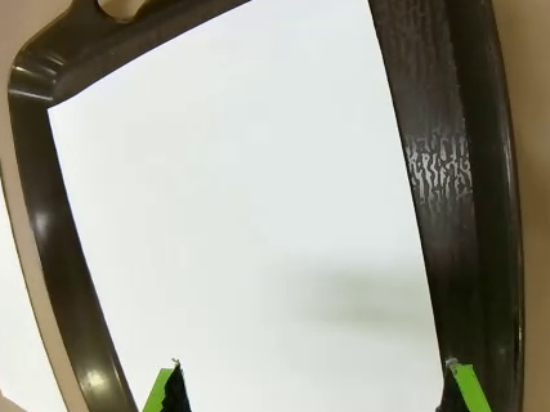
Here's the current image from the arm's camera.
The range from the camera to the surface at (23, 218) is 35 cm.
With the surface at (459, 390) set to zero depth, the surface at (112, 260) sits at 17 cm.
The vector from the surface at (445, 133) to the surface at (137, 242) has a length of 18 cm.
The depth at the surface at (137, 242) is 26 cm.
From the lens, the surface at (429, 1) is about 15 cm away.
Measured point to point, the surface at (459, 390) and the surface at (112, 260) are 23 cm apart.
The surface at (445, 133) appears at a camera distance of 15 cm.
The distance from the camera to the surface at (343, 25) comes out to 17 cm.
